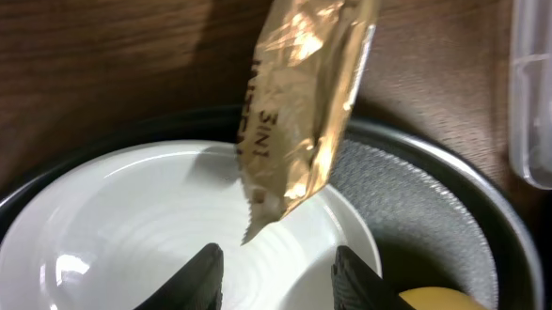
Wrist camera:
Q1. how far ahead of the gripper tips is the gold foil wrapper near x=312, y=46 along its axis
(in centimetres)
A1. Looks like 4.6 centimetres.

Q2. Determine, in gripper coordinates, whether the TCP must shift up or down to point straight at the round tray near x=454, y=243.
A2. You'd move down.

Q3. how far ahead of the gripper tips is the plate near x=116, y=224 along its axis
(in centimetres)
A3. Looks like 4.9 centimetres.

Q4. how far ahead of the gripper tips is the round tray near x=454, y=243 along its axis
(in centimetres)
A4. Looks like 6.9 centimetres.

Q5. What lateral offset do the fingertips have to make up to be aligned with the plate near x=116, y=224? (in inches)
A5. Something like 3.1 inches to the left.

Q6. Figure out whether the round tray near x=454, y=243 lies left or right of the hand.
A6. For the round tray near x=454, y=243, it's right.

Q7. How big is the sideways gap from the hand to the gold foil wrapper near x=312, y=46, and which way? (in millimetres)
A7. 14 millimetres to the right, more or less.

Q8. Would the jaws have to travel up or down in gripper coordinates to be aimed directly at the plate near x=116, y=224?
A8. It's down in the gripper's frame.

